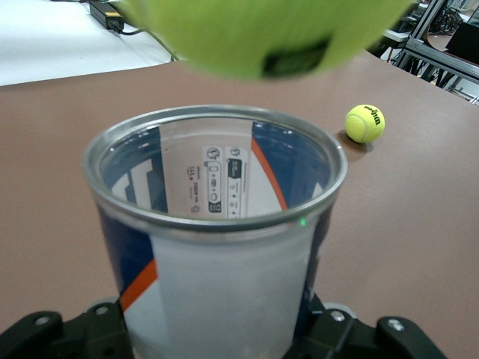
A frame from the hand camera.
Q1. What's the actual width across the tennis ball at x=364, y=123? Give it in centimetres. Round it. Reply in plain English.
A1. The tennis ball at x=364, y=123 is roughly 7 cm across.

